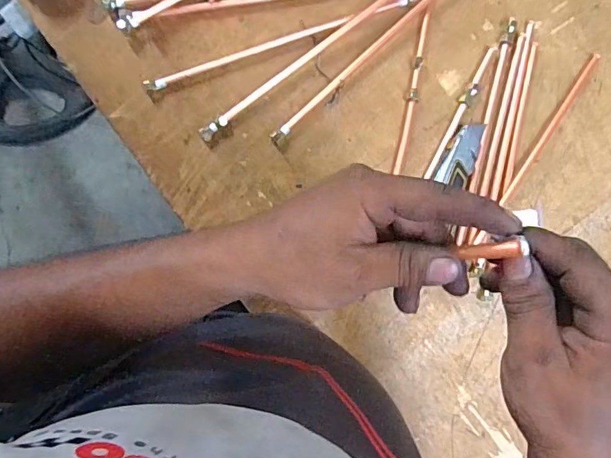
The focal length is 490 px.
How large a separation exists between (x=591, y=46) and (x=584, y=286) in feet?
1.50

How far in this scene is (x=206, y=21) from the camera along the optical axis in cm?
52.2

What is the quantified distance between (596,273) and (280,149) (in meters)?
0.36

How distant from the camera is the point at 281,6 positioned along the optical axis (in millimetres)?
528

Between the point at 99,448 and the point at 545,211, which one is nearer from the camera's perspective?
the point at 99,448

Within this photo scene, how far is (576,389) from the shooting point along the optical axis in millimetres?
224

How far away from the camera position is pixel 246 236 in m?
0.27

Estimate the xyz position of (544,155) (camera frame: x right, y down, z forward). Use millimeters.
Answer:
(275, -84, 554)

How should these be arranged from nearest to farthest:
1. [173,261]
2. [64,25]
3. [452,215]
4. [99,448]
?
[99,448] < [452,215] < [173,261] < [64,25]

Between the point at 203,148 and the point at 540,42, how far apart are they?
401 millimetres

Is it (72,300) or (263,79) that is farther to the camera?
(263,79)

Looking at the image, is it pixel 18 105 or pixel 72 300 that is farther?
pixel 18 105

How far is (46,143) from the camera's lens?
125.3 centimetres

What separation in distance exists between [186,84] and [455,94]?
29.4 centimetres

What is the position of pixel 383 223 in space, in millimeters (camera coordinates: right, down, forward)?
(41, -3, 253)

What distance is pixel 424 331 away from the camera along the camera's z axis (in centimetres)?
54.9

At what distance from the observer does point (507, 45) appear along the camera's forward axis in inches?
21.51

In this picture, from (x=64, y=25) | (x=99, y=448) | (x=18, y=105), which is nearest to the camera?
(x=99, y=448)

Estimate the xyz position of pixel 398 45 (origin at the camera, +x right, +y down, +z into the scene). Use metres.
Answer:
(0.103, -0.203, 0.537)

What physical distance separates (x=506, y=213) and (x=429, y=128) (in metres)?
0.33

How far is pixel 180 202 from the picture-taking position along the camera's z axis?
0.53m

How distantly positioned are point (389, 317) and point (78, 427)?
0.39m

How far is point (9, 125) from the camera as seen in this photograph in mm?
1250
